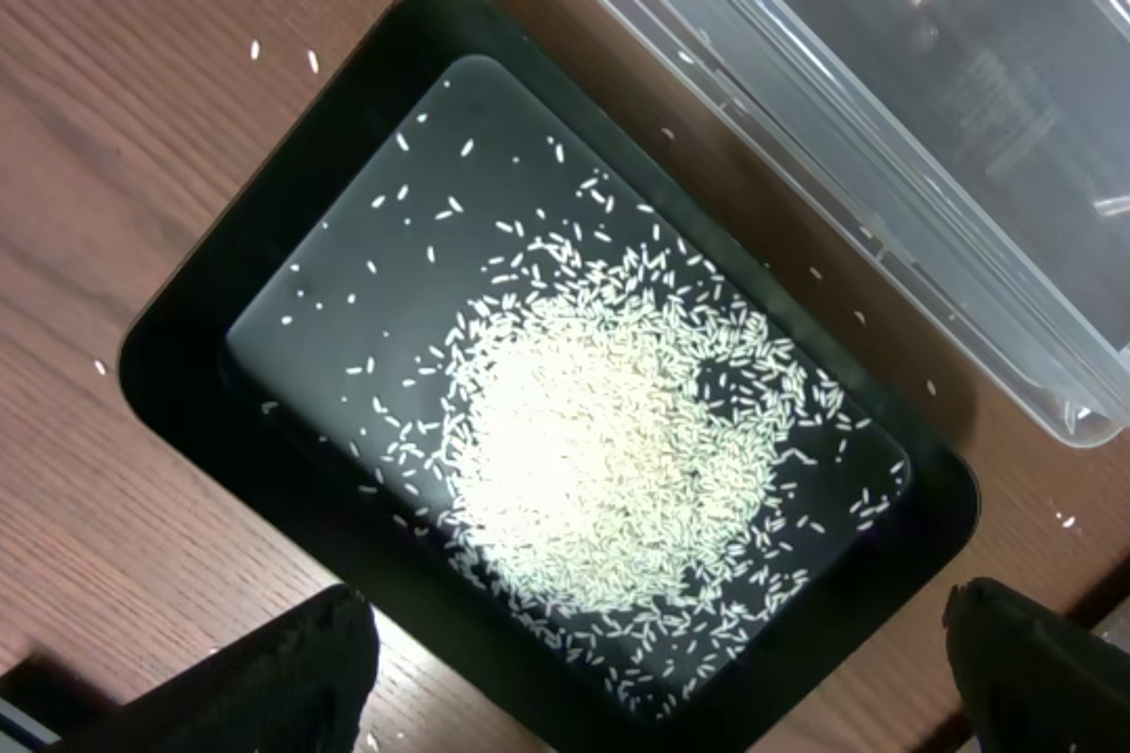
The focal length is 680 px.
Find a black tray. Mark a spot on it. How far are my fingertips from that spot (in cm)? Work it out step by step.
Where the fingertips would meet: at (648, 617), depth: about 9.5 cm
Black tray: at (193, 396), depth: about 25.9 cm
Ahead = object depth - fingertip depth = 25.9 - 9.5 = 16.4 cm
Right of the fingertips: about -17.7 cm
Down from the fingertips: about -2.6 cm
Straight-line distance = sqrt(ahead^2 + right^2 + down^2) = sqrt(16.4^2 + (-17.7)^2 + (-2.6)^2) = 24.3 cm
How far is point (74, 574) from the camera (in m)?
0.291
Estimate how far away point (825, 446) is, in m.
0.281
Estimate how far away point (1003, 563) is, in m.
0.296
